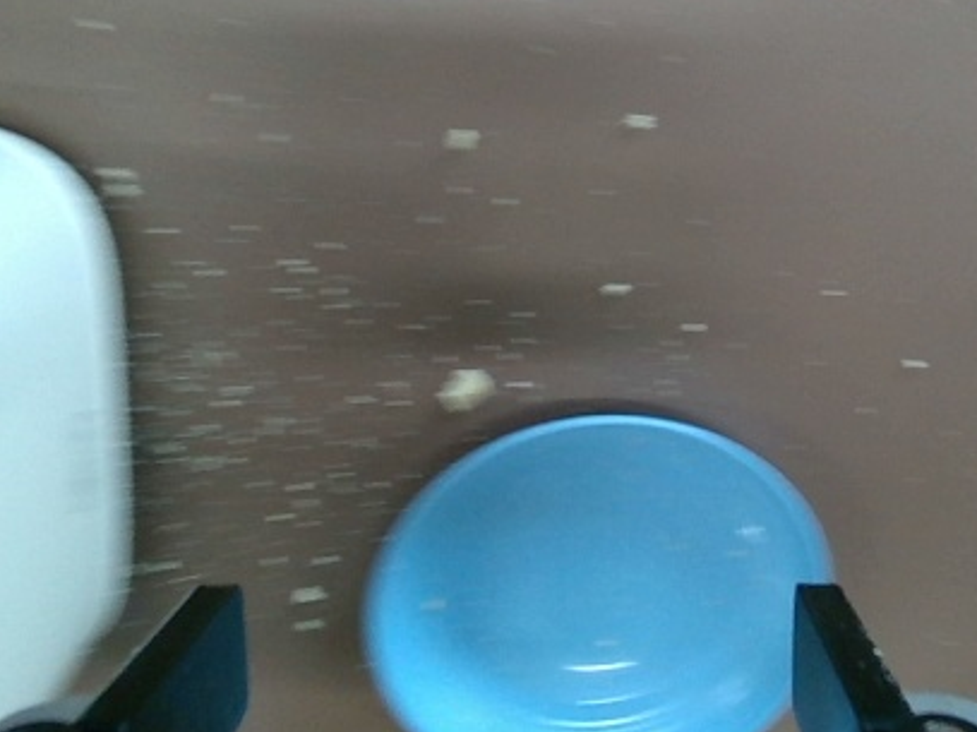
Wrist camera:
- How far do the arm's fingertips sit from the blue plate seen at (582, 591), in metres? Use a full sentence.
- The blue plate is located 0.269 metres from the end effector's fingertips.
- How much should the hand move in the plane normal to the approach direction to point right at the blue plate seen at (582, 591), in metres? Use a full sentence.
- The alignment correction needed for the blue plate seen at (582, 591) in the tool frame is 0.010 metres right and 0.112 metres down.
